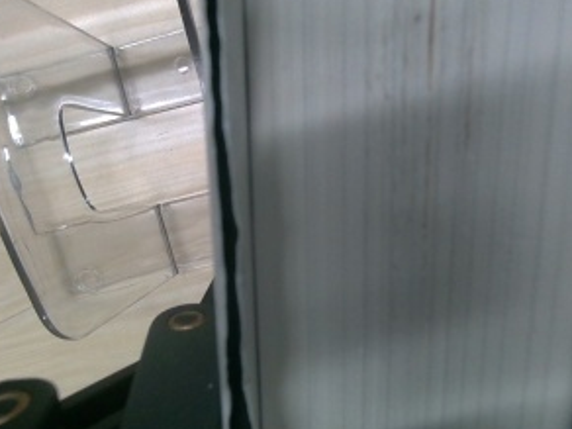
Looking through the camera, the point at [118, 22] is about 26.0 centimetres away.
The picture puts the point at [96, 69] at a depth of 26.4 centimetres.
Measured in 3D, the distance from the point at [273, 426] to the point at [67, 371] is 28.4 centimetres.
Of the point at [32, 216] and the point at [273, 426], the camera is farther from the point at [32, 216].
